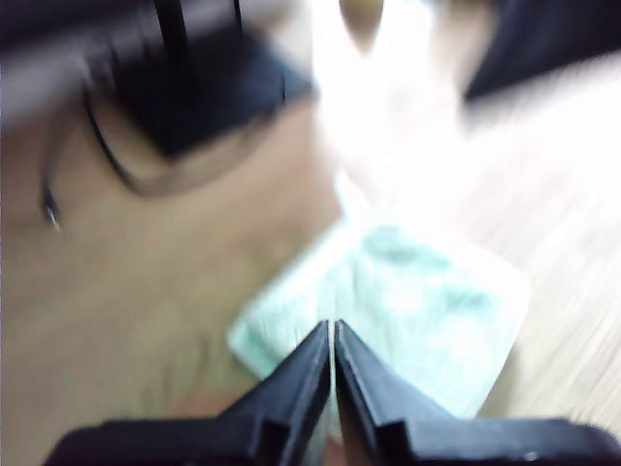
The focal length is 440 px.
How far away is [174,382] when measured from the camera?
0.276 metres

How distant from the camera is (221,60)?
1.594 ft

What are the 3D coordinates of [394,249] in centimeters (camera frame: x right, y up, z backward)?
(6.0, -0.8, -34.0)

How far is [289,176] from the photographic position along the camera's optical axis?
0.389 metres

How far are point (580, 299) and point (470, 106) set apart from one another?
19.6 centimetres

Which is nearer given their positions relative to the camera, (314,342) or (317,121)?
(314,342)

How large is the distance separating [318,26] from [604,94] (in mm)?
334

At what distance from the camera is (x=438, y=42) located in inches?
20.92

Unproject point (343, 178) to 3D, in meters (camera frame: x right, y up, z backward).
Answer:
(0.024, 0.053, -0.388)

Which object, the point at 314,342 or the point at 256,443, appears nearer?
the point at 256,443

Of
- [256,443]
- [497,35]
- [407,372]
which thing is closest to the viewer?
[256,443]

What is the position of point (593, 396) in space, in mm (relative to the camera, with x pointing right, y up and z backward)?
(166, -95, -265)

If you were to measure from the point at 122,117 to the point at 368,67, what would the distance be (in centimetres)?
26.7

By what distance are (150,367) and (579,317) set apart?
0.285 m

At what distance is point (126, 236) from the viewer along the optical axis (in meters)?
0.346

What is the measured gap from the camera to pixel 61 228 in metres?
0.351

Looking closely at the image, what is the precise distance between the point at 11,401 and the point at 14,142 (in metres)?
0.261

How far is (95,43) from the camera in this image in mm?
453

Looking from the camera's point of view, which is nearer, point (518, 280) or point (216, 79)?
point (518, 280)

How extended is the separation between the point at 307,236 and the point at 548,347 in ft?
0.603

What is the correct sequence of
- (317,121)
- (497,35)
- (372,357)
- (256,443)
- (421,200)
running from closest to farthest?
(256,443)
(372,357)
(497,35)
(421,200)
(317,121)

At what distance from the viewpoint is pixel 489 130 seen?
1.409 feet

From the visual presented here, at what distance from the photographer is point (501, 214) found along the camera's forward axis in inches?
14.23
